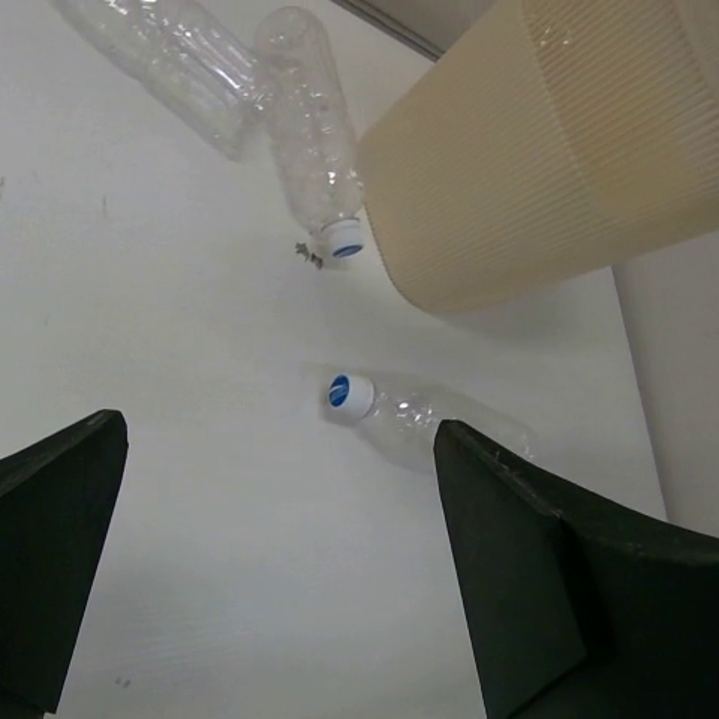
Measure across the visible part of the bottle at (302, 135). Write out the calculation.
Real size ≈ 6.8 cm
Endpoints: (271, 144), (349, 122)
Size in pixels = √((349 − 271)² + (144 − 122)²) = 81 px
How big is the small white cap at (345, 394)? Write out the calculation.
Real size ≈ 3.4 cm
Endpoints: (330, 388), (371, 405)
Size in pixels = √((371 − 330)² + (405 − 388)²) = 44 px
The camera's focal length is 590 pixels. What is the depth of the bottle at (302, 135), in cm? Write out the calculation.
Depth = focal length × real size / size in pixels = 590 × 6.8 / 81 = 49.5 cm
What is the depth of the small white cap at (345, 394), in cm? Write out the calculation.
Depth = focal length × real size / size in pixels = 590 × 3.4 / 44 = 45.6 cm
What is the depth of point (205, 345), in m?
0.414
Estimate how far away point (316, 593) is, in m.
0.414
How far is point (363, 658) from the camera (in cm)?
42.3
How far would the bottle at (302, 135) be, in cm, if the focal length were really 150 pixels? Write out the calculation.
Depth = focal length × real size / size in pixels = 150 × 6.8 / 81 = 12.6 cm
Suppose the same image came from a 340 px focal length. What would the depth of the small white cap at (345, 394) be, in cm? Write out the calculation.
Depth = focal length × real size / size in pixels = 340 × 3.4 / 44 = 26.3 cm
